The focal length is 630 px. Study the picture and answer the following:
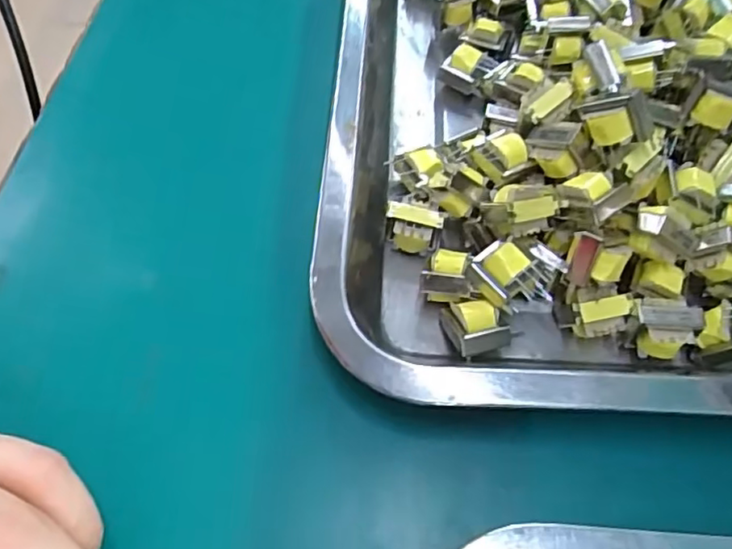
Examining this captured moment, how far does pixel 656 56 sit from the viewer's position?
0.231 meters

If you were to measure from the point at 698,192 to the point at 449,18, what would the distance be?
0.140 m

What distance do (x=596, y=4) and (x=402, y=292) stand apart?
152 mm

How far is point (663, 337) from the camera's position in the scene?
19.6 centimetres

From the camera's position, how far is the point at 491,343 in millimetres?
199

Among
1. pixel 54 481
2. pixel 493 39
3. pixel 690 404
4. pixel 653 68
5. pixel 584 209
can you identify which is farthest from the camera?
pixel 493 39

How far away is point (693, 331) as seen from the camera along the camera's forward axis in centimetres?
19.7

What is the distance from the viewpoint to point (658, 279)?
0.208 m

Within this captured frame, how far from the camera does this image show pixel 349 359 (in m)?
0.193

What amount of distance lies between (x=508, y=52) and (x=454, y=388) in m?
0.164

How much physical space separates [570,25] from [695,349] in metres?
0.131

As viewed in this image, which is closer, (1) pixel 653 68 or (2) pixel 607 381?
(2) pixel 607 381

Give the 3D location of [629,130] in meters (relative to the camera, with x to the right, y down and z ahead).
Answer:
(0.085, -0.046, 0.203)

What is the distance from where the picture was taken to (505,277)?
19.4 centimetres

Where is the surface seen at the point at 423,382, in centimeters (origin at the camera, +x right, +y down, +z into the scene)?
(1.7, 3.2, 18.7)

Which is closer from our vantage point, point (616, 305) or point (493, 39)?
point (616, 305)

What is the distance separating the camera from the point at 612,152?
211mm

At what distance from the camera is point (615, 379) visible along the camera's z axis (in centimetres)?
18.7

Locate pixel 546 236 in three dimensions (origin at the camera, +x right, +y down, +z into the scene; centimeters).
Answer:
(6.2, -1.3, 21.7)

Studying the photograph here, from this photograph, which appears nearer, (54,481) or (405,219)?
(54,481)

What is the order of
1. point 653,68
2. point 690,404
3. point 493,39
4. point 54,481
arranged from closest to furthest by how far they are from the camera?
point 54,481
point 690,404
point 653,68
point 493,39
